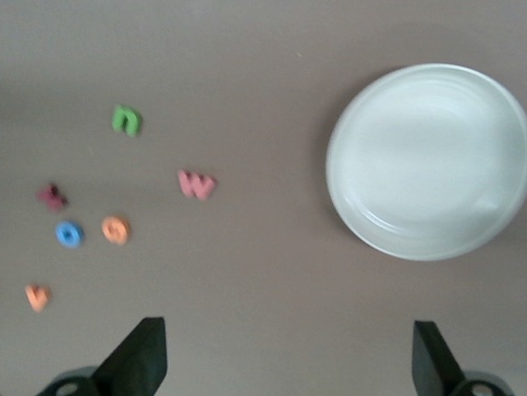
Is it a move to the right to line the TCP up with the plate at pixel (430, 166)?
yes
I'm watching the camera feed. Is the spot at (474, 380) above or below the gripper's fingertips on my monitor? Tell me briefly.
In the 2D image, the spot at (474, 380) is below the gripper's fingertips.
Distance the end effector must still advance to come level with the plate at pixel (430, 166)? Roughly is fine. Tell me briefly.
Approximately 270 mm.
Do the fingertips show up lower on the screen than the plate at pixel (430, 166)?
Yes.
